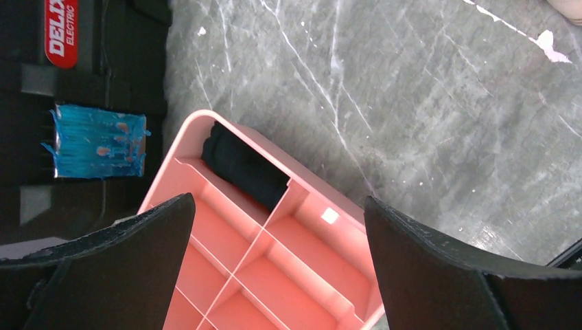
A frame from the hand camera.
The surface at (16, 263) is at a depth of 6 cm.
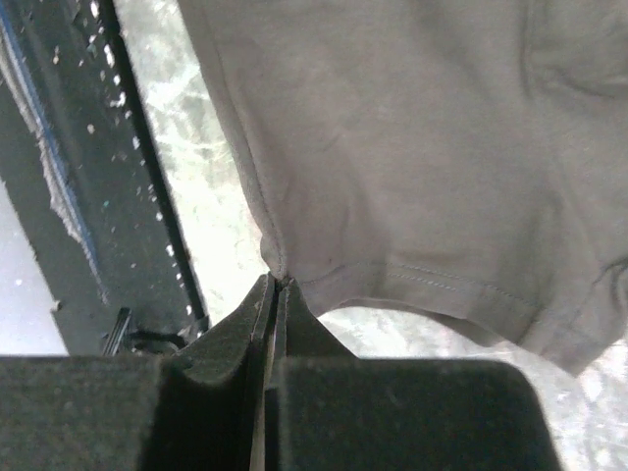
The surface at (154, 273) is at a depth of 25 cm.
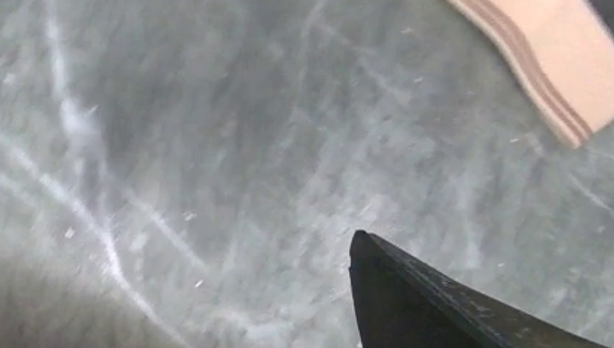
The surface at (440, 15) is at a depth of 26 cm.
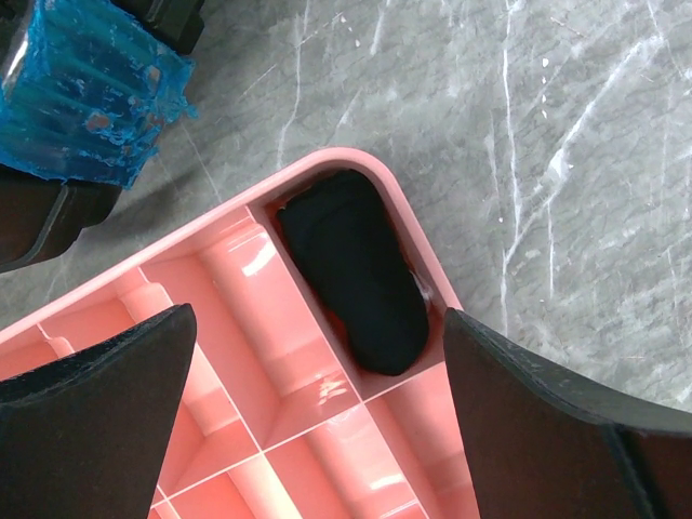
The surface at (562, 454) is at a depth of 7 cm.
